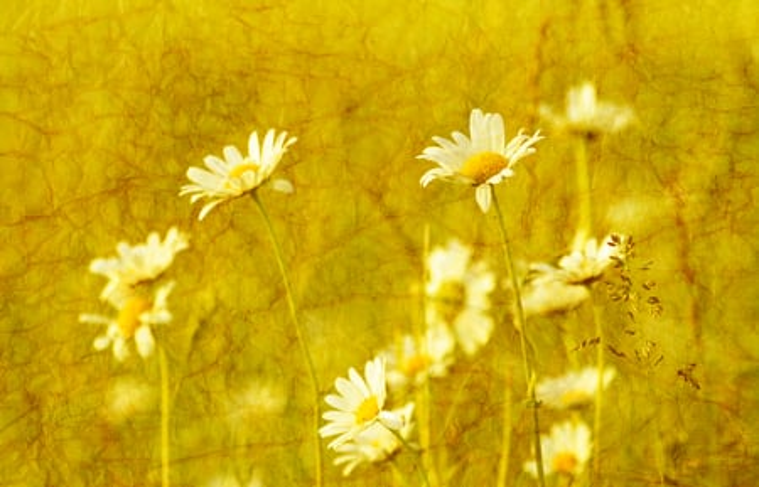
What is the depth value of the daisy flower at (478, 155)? about 542 mm
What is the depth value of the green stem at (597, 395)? about 572 mm
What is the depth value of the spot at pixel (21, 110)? about 600 mm
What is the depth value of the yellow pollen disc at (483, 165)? about 538 mm
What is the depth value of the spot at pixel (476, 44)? about 597 mm
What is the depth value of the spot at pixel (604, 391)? about 572 mm
